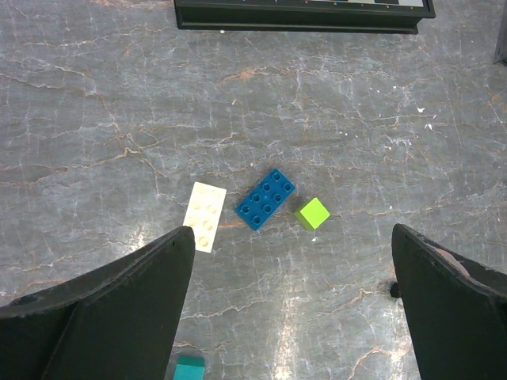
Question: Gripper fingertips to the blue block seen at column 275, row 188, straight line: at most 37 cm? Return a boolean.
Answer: true

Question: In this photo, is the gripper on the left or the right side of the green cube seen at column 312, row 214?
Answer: left

